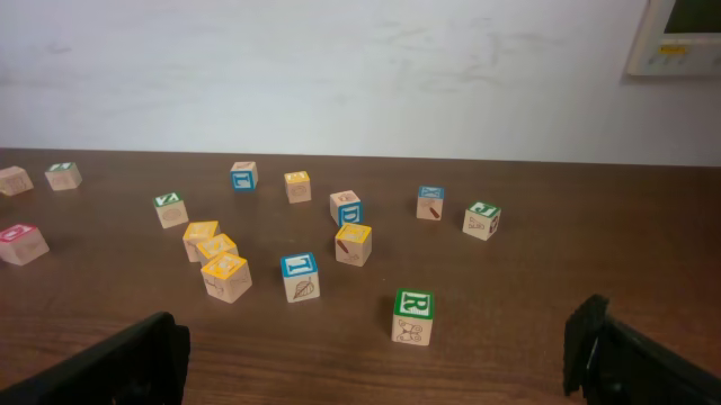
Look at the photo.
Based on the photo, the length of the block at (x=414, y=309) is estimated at 4.2 centimeters.
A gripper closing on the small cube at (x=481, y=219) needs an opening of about 3.6 centimeters.
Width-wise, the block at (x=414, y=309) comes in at 2.9 centimeters.
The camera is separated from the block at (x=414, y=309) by 28.4 centimeters.
